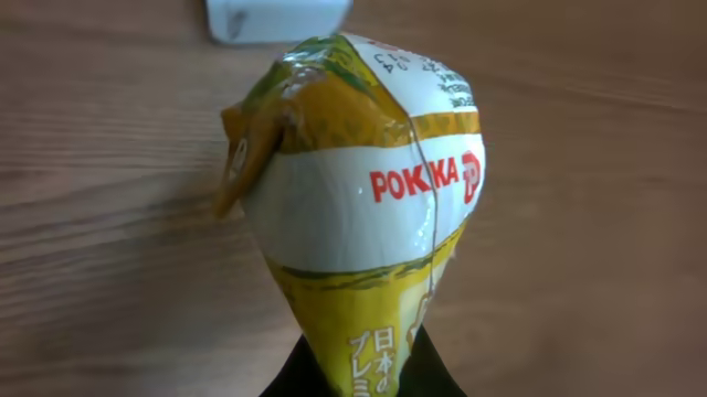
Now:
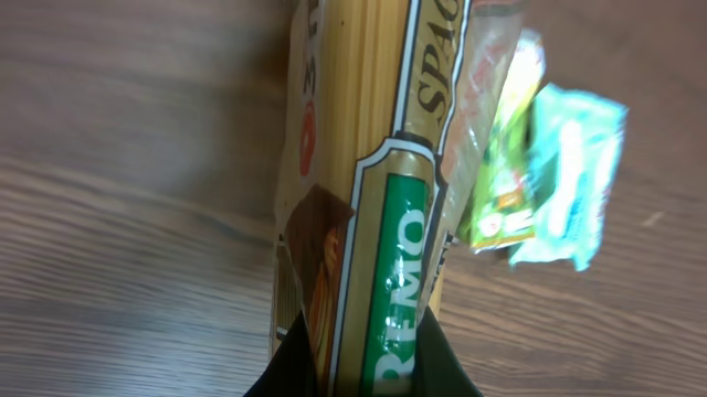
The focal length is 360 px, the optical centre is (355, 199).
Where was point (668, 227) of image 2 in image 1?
[544, 211]
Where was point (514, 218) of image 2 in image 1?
hidden
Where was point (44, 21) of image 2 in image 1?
out of view
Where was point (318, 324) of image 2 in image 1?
on the gripper
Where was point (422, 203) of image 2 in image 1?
moved
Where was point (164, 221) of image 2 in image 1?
[59, 379]
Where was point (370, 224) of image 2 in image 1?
moved
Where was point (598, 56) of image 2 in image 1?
hidden
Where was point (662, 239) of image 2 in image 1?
[542, 223]
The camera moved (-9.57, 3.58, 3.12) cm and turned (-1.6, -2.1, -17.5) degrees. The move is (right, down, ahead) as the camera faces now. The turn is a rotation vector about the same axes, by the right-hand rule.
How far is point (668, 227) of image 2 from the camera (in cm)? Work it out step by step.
In image 1: (544, 211)
Lens distortion: small
Without the rotation = (544, 211) rotated by (1.6, 2.1, 17.5) degrees = (549, 260)
Disparity in x = 549 − 668 = -119 px
Pixels from centre = 549 − 355 = 194 px
Depth = (focal length × move right − pixels from centre × move ahead) / disparity = (360 × (-9.57) − 194 × 3.12) / (-119) = (-3445.2 − 605.28) / (-119) = -4050.48 / (-119) = 34.0 cm
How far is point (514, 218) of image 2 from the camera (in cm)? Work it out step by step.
In image 1: hidden, so can't triangulate
Depth ≈ 22.5 cm
